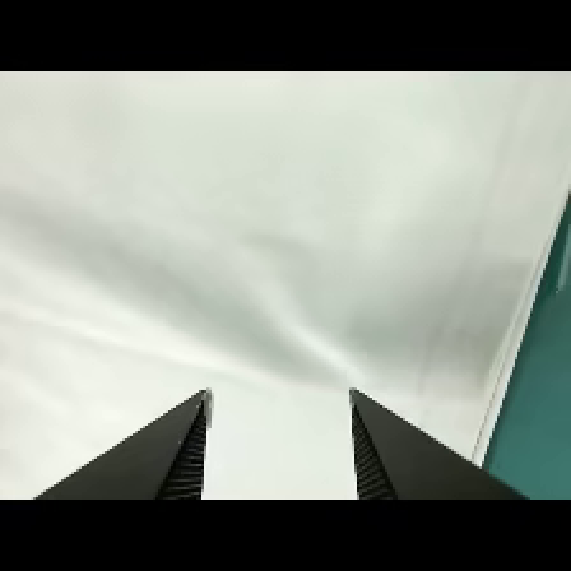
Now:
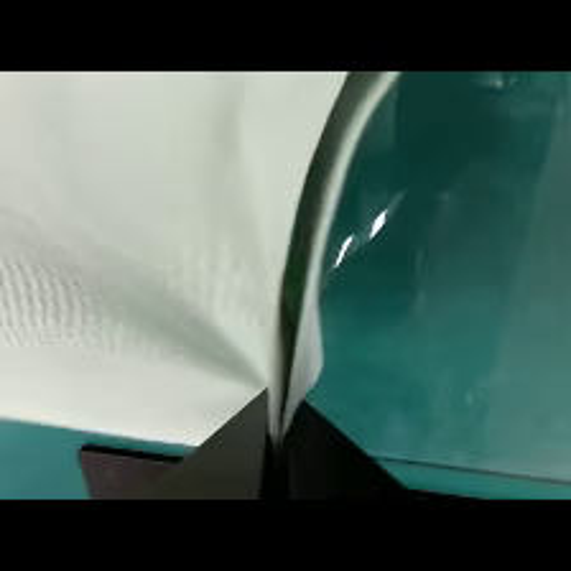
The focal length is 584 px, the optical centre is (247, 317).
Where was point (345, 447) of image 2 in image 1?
on the gripper
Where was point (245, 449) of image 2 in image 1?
on the gripper
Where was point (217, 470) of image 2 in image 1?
on the gripper
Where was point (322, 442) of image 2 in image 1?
on the gripper
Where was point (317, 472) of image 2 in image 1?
on the gripper
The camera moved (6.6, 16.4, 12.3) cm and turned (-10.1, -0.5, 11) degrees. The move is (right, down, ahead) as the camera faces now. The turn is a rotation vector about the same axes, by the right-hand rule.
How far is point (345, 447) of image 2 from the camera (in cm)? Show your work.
In image 1: it moves with the camera, so can't triangulate
Depth ≈ 12.5 cm
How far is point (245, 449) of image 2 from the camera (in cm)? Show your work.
In image 1: it moves with the camera, so can't triangulate
Depth ≈ 12.4 cm
